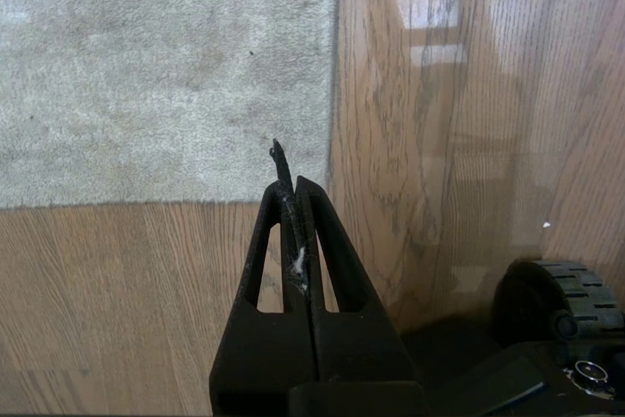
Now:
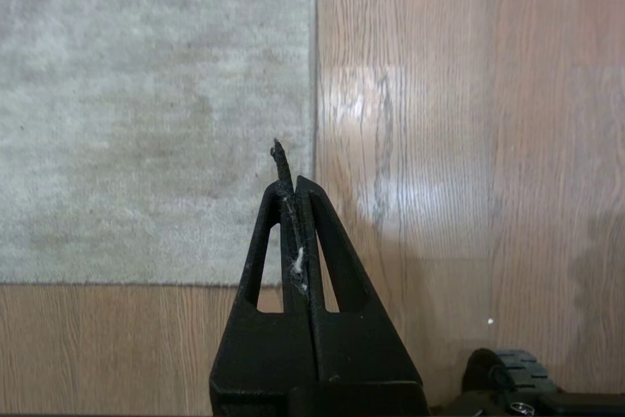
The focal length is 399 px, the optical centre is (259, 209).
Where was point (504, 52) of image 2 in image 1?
out of view
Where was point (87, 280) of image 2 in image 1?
[51, 203]
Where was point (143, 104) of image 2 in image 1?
out of view
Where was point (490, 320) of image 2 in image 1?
[546, 224]
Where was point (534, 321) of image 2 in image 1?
[601, 223]
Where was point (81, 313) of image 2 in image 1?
[55, 239]
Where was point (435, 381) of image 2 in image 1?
[468, 288]
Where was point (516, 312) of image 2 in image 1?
[581, 214]
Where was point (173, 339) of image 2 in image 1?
[167, 259]
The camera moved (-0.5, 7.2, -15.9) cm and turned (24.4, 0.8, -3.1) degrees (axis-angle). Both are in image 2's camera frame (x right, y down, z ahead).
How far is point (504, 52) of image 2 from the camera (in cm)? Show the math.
Same point in image 1: out of view, so can't triangulate
Estimated depth: about 61.4 cm
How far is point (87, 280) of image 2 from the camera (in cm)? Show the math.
Same point in image 1: (51, 203)
Lens distortion: small
Corrected for the turn = (51, 203) rotated by (-24.4, -0.8, 3.1) degrees = (22, 370)
Shift in y = 370 - 280 = 90 px
Pixels from centre = 370 - 209 = 161 px
Depth = (focal length * move down - pixels from centre * move ahead) / shift = (399 * 7.2 - 161 * (-15.9)) / 90 = (2872.8 - (-2559.9)) / 90 = 5432.7 / 90 = 60.4 cm
